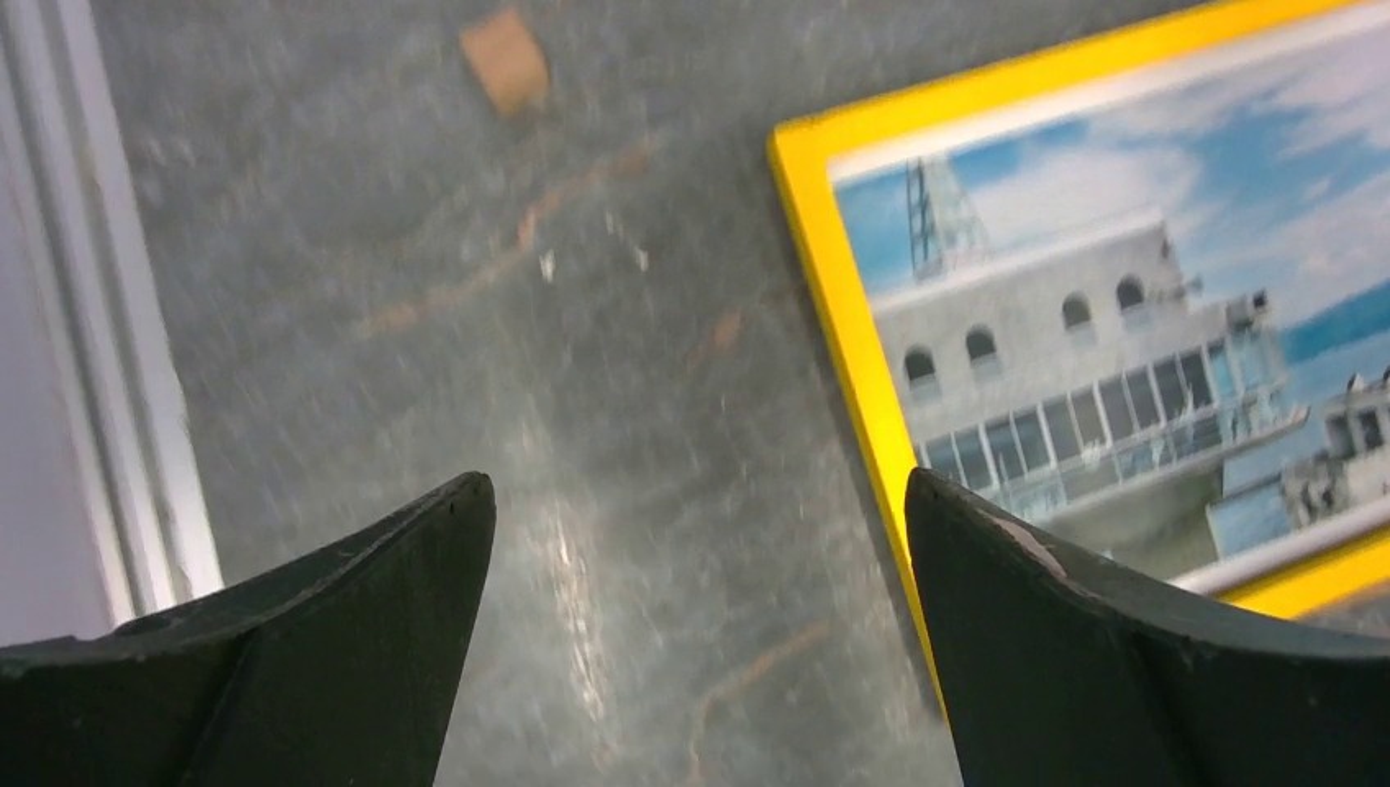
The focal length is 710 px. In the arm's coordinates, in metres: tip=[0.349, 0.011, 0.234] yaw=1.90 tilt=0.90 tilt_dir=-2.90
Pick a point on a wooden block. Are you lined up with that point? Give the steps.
Wooden block: pixel (499, 45)
Where the gripper would land if lowered vertically: (656, 438)
Offset right in the image ≈ -0.074 m
Offset up in the image ≈ 0.184 m
Image right, in the arm's axes = (cos(yaw), sin(yaw)) = (cos(1.90), sin(1.90)) = (-0.323, 0.946)
Image up, in the arm's axes = (-sin(yaw), cos(yaw)) = (-0.946, -0.323)
Move = offset right · image right + offset up · image up = -0.074 · (-0.323, 0.946) + 0.184 · (-0.946, -0.323) = (-0.150, -0.129) m
Goal = tip + move = (0.349, 0.011) + (-0.150, -0.129) = (0.199, -0.118) m
Distance to move = √((-0.150)² + (-0.129)²) = 0.198 m
Lined up (within 0.02 m)? 0.198 ≥ 0.02, so no
